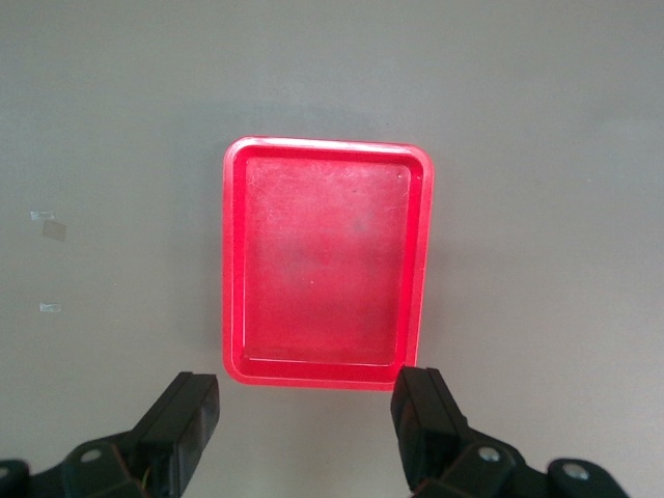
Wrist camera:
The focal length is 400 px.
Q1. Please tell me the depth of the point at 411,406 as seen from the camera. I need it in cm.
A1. 16.2 centimetres

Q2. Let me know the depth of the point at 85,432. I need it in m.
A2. 0.599 metres

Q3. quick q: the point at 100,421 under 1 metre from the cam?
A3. yep

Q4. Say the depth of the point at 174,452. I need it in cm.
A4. 13.0 centimetres

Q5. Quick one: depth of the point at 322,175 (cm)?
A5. 53.1 centimetres

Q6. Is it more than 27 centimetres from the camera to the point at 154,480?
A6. nope

